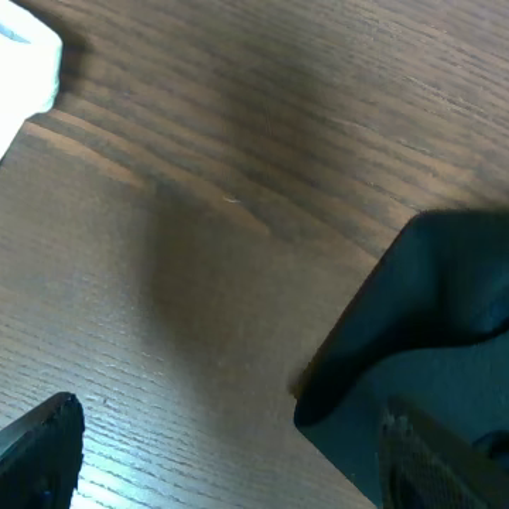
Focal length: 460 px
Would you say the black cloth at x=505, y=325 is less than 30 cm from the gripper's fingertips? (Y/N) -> Y
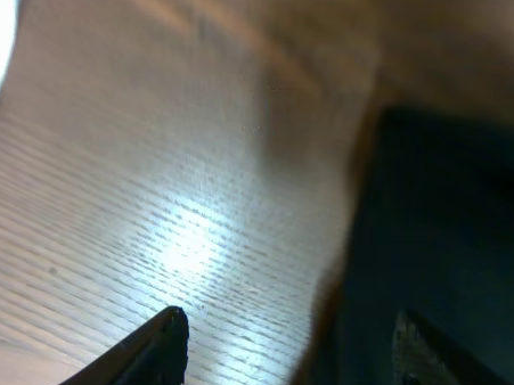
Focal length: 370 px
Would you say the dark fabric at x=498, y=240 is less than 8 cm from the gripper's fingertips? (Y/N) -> N
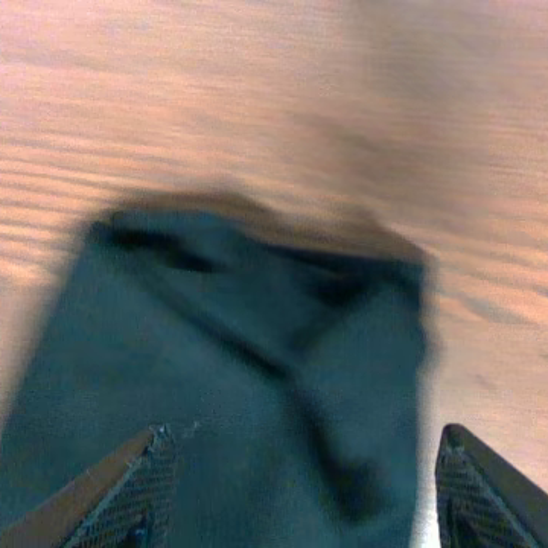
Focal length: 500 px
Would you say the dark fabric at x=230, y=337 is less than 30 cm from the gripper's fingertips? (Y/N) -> Y
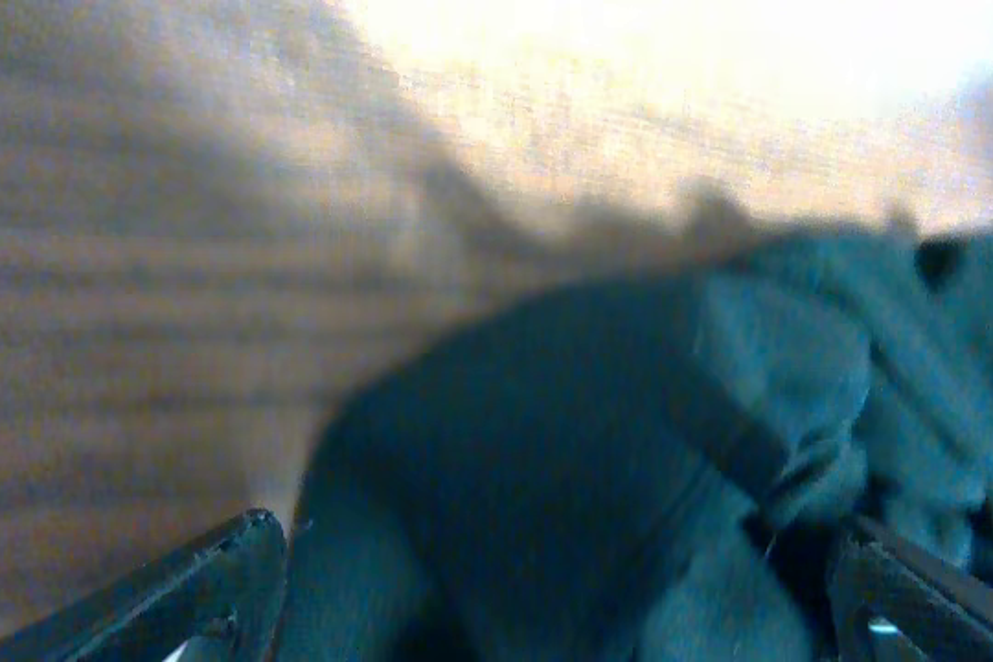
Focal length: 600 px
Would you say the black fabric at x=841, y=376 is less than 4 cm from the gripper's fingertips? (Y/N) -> N
